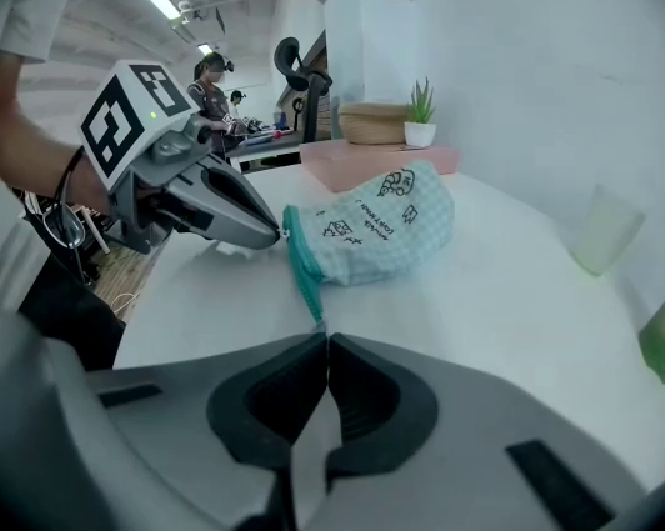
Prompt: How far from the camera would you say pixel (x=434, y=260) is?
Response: It's roughly 17.2 centimeters from the lens.

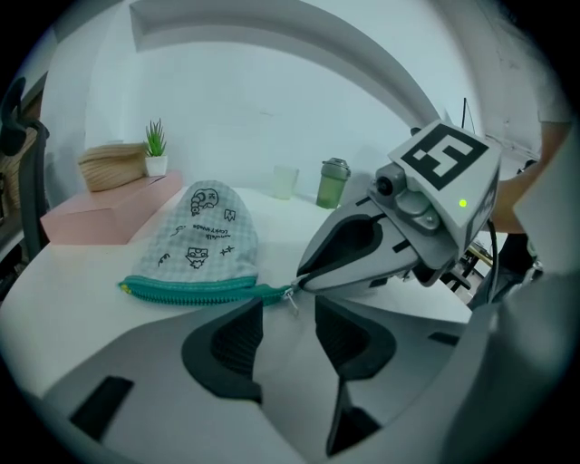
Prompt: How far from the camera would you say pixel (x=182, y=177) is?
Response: It's roughly 42.8 centimeters from the lens.

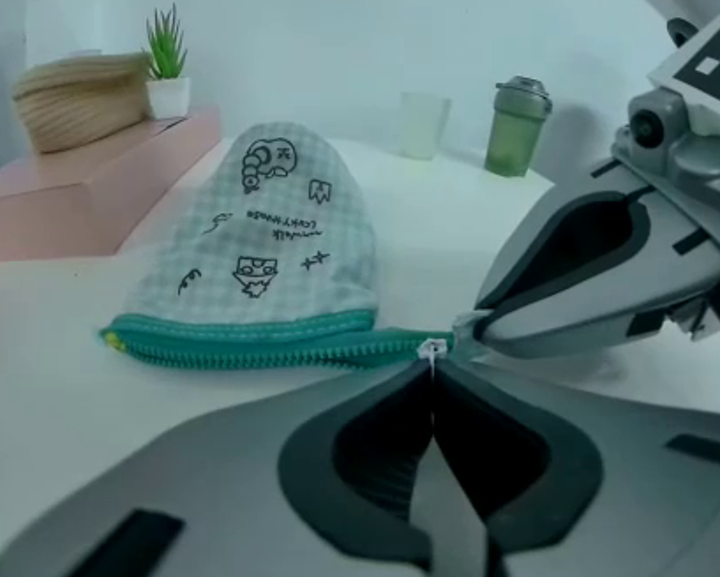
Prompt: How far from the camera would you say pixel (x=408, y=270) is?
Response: It's roughly 18.1 centimeters from the lens.

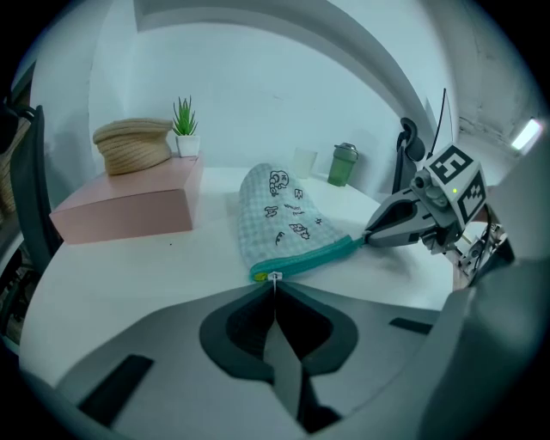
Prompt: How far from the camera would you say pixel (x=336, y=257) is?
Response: It's roughly 14.1 centimeters from the lens.

